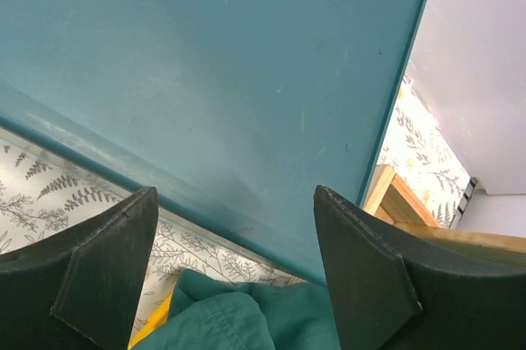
> Compute the lateral displacement of the cloth at <218, 320> from the center of the fingertips. In cm, please.
1.3 centimetres left.
